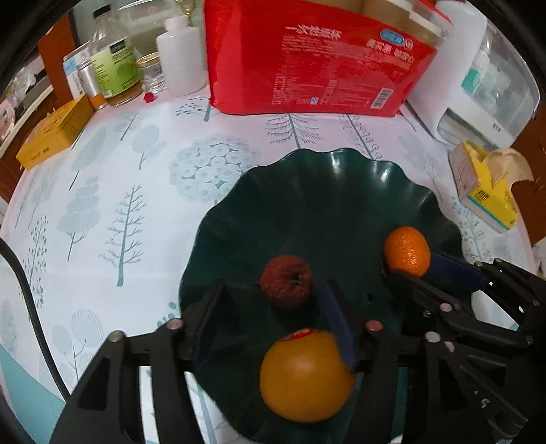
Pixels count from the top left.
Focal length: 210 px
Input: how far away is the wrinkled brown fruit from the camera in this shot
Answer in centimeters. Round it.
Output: 11
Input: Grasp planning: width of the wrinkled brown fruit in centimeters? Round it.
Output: 3
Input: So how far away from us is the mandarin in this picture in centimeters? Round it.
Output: 12
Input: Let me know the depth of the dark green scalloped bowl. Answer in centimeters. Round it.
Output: 17
